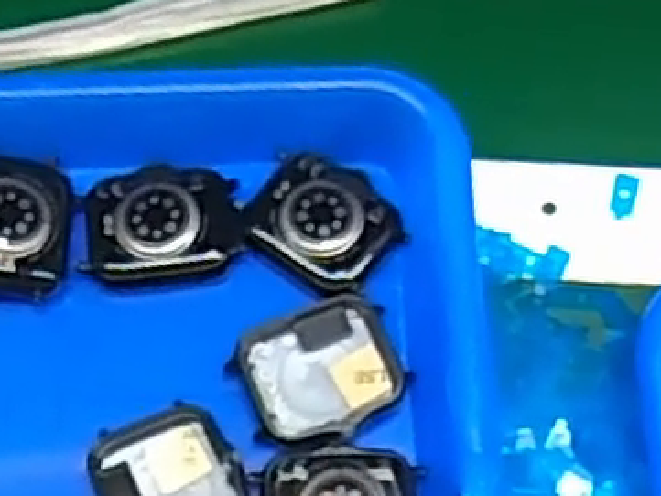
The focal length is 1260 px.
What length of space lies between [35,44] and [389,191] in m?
0.13

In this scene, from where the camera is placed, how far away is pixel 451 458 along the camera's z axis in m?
0.34

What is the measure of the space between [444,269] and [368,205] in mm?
35

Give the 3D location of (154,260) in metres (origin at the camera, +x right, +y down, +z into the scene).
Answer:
(-0.052, 0.004, 0.378)

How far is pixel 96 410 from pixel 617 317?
15.9 centimetres

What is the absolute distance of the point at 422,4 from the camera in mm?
596

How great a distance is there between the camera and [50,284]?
1.242 feet

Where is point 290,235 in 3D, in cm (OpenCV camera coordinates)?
(-1.2, -0.3, 38.0)

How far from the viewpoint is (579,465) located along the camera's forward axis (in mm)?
357

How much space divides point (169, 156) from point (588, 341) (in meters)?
0.14

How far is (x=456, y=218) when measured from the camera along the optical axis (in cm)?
36.8

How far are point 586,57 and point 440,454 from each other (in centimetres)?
28.7

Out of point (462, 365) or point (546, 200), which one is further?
point (546, 200)

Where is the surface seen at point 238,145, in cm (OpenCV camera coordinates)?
(-2.8, -3.1, 39.8)

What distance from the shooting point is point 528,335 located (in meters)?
0.38

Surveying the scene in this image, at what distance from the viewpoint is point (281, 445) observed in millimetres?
354

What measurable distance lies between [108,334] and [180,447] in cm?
4.5

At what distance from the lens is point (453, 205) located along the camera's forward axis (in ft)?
1.21

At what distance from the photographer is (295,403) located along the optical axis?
36.1 cm
